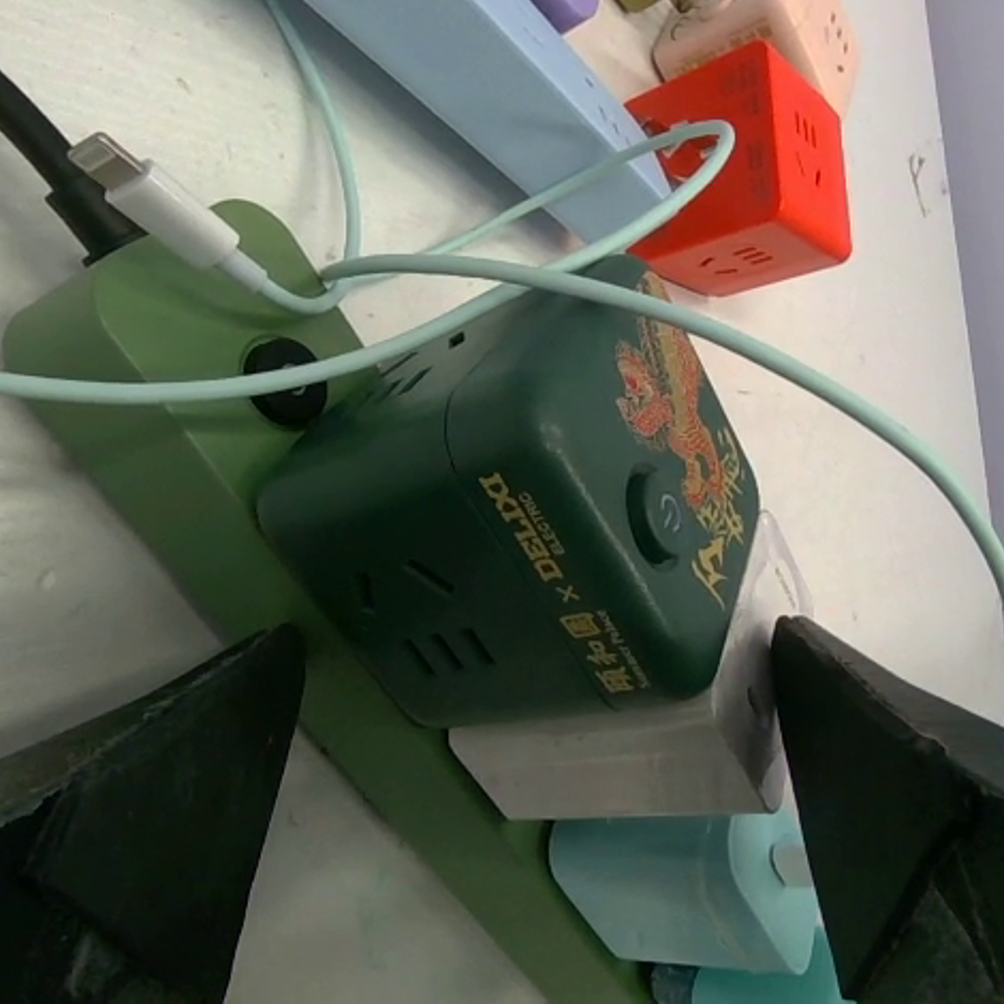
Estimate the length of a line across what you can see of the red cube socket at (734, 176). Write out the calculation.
Physical size ≈ 8.0 cm
Edge pixels: (723, 57), (745, 289)
Size in pixels = √((745 − 723)² + (289 − 57)²) = 233 px
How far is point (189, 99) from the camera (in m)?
0.17
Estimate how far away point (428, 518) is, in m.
0.12
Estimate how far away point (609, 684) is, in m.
0.12
